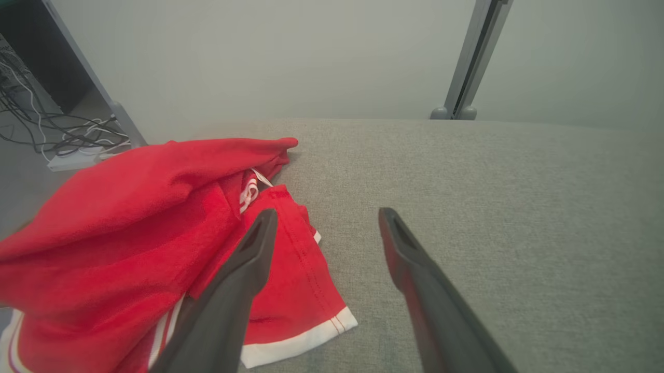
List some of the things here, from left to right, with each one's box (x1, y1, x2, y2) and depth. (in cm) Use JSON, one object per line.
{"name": "red cloth", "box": [0, 138, 297, 372], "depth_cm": 16.3}
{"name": "white power strip", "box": [48, 147, 103, 172], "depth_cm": 95.5}

